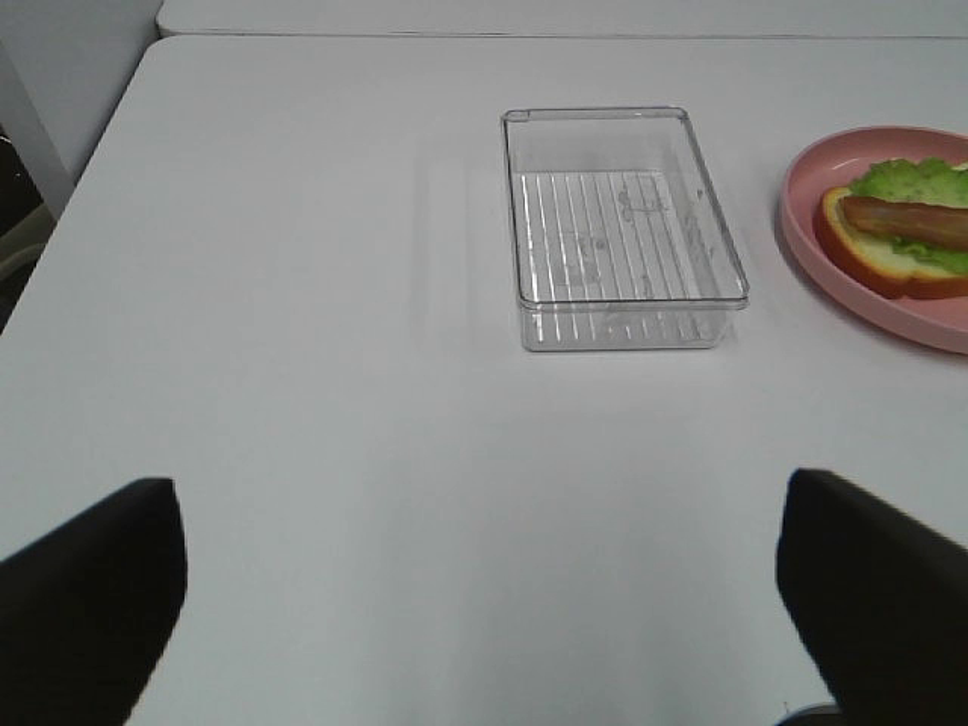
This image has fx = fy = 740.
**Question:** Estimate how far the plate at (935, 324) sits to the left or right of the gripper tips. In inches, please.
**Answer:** 10.6 inches right

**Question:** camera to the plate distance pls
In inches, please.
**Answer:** Approximately 17.3 inches

